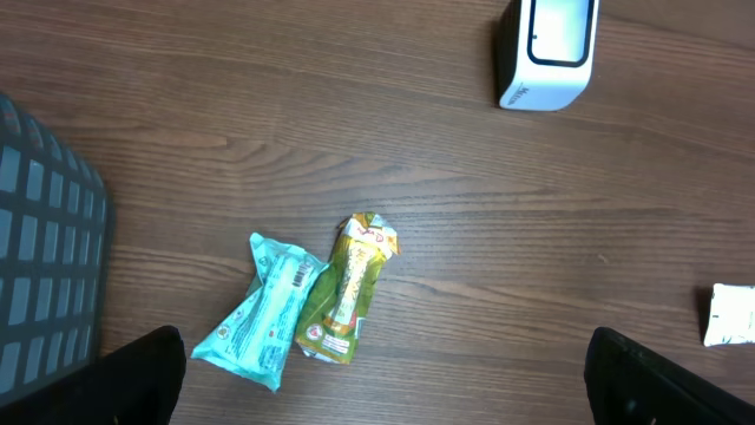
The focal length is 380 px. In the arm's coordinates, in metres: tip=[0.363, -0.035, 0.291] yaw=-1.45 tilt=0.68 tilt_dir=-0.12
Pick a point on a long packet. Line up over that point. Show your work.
Long packet: pixel (334, 313)
Spot straight below the gripper: (324, 307)
Offset right in the picture ≈ 0.009 m
Offset up in the picture ≈ -0.005 m
Picture right, in the arm's axes = (cos(yaw), sin(yaw)) = (cos(-1.45), sin(-1.45)) = (0.121, -0.993)
Picture up, in the arm's axes = (-sin(yaw), cos(yaw)) = (0.993, 0.121)
Move = offset right * picture right + offset up * picture up = 0.009 * (0.121, -0.993) + (-0.005) * (0.993, 0.121) = (-0.004, -0.010) m
New position = tip + move = (0.363, -0.035) + (-0.004, -0.010) = (0.359, -0.045) m
Length of the move = sqrt((-0.004)^2 + (-0.010)^2) = 0.011 m
Lined up before the move (within 0.02 m)? 0.011 < 0.02, so yes
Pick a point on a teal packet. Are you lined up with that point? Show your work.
Teal packet: pixel (244, 347)
Spot straight below the gripper: (324, 307)
Offset right in the picture ≈ -0.068 m
Offset up in the picture ≈ -0.035 m
Picture right, in the arm's axes = (cos(yaw), sin(yaw)) = (cos(-1.45), sin(-1.45)) = (0.121, -0.993)
Picture up, in the arm's axes = (-sin(yaw), cos(yaw)) = (0.993, 0.121)
Move = offset right * picture right + offset up * picture up = -0.068 * (0.121, -0.993) + (-0.035) * (0.993, 0.121) = (-0.043, 0.063) m
New position = tip + move = (0.363, -0.035) + (-0.043, 0.063) = (0.320, 0.028) m
Length of the move = sqrt((-0.043)^2 + 0.063^2) = 0.076 m
Lined up (within 0.02 m)? 0.076 >= 0.02, so no
